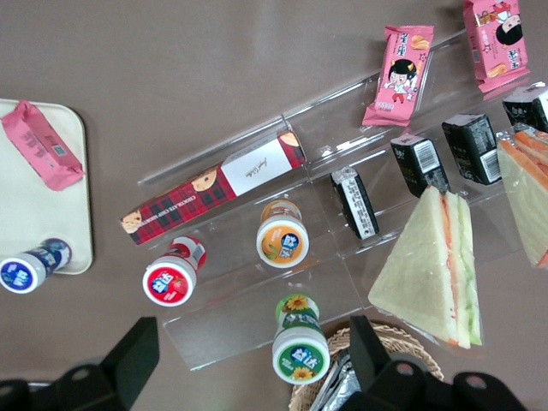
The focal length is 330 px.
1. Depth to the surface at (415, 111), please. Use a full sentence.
The image puts the surface at (415, 111) at a depth of 18.4 inches.
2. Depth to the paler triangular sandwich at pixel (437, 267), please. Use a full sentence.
The image puts the paler triangular sandwich at pixel (437, 267) at a depth of 11.7 inches.
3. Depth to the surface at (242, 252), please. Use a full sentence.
The image puts the surface at (242, 252) at a depth of 20.2 inches.
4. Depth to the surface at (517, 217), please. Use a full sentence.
The image puts the surface at (517, 217) at a depth of 13.5 inches.
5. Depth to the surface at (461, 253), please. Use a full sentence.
The image puts the surface at (461, 253) at a depth of 12.3 inches.
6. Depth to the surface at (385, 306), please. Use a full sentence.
The image puts the surface at (385, 306) at a depth of 13.4 inches.
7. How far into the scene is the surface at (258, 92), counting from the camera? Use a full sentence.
The surface at (258, 92) has a depth from the camera of 18.4 inches.
